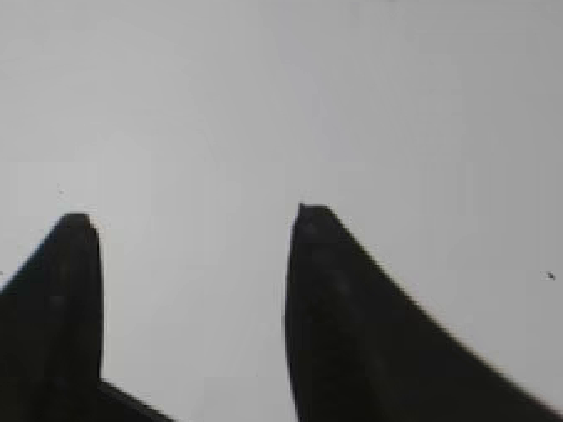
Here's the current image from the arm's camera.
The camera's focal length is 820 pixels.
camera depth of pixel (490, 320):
375 millimeters.
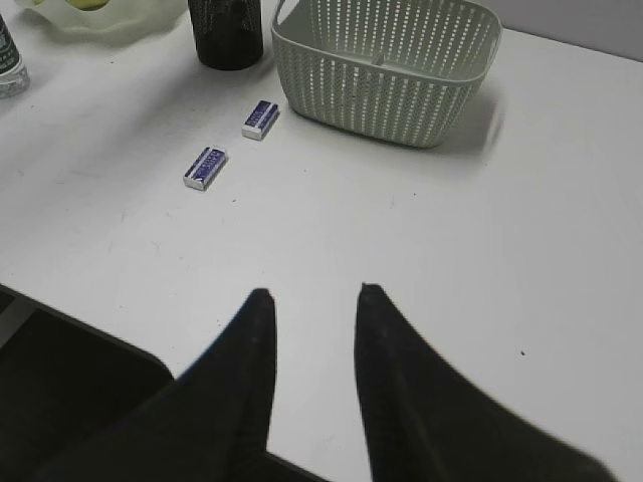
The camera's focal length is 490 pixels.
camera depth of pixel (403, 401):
74 millimeters.
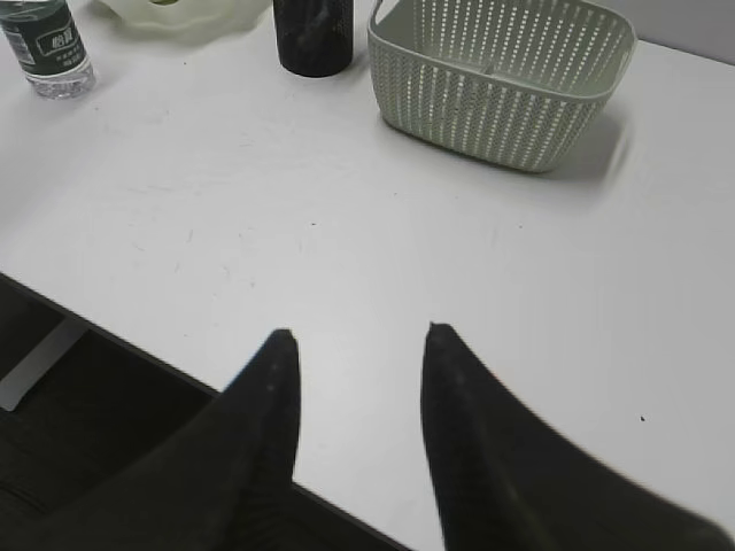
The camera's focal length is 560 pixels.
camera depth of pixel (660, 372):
373 millimeters.
